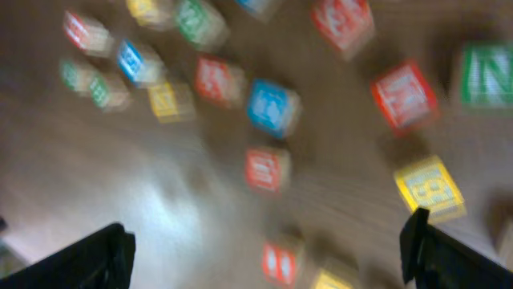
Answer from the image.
**How far is it from the fingertips to the red-faced wooden cube at x=268, y=160?**
5.3 inches

**Lateral shift needed to align the end effector with the block at x=428, y=189?**
right 4.6 inches

**What's the remaining forward stroke to the block at x=428, y=189?**
3.0 inches

